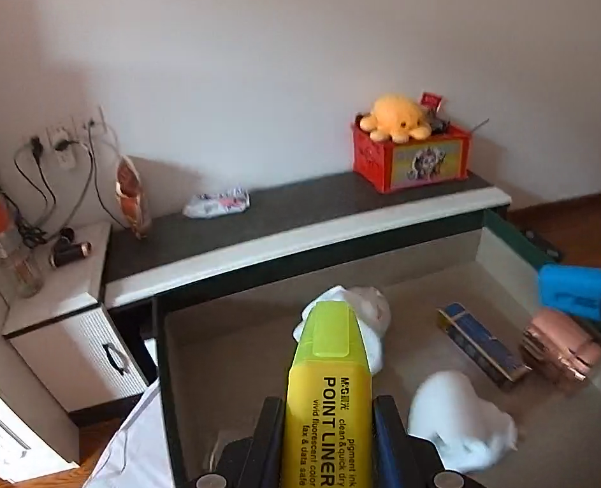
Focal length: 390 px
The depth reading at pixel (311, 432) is 9.5 centimetres.
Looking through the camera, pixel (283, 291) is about 28.4 centimetres away.
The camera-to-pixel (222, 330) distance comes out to 27.9 centimetres.
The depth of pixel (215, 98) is 104.7 centimetres.
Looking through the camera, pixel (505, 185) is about 156.0 centimetres away.
